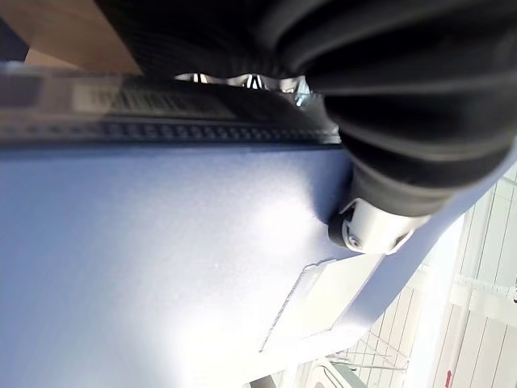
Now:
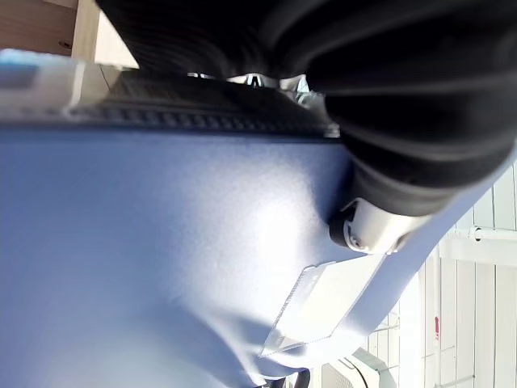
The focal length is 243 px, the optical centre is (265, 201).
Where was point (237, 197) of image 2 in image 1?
moved
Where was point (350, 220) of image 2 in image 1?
on the gripper
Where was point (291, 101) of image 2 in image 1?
on the gripper
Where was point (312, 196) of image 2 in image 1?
moved
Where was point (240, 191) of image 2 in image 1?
moved
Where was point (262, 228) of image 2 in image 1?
moved
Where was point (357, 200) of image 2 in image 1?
on the gripper
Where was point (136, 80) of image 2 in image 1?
on the gripper
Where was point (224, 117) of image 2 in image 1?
on the gripper
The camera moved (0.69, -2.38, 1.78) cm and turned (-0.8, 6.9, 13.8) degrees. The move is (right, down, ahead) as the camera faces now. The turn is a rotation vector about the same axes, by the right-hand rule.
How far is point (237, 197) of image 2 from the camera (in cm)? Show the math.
In image 1: it moved, so can't triangulate
Depth by eye ≈ 7.5 cm
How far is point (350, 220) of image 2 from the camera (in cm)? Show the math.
In image 1: it moves with the camera, so can't triangulate
Depth by eye ≈ 9.1 cm
